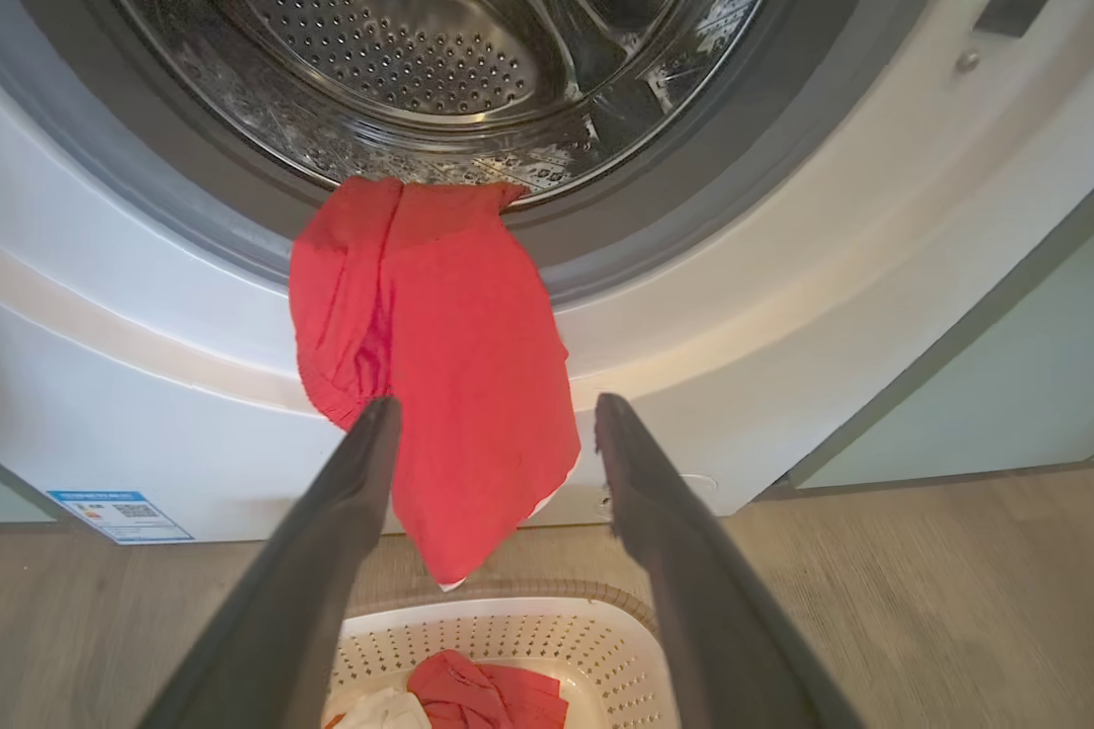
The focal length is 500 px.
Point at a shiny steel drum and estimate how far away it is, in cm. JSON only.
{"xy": [416, 61], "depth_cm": 50.0}
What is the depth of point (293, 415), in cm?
30.4
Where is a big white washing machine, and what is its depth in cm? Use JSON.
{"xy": [832, 303], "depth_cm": 26.4}
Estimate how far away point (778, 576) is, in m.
0.521
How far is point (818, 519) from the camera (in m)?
0.568
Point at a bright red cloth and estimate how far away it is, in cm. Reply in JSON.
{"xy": [446, 384], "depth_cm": 25.7}
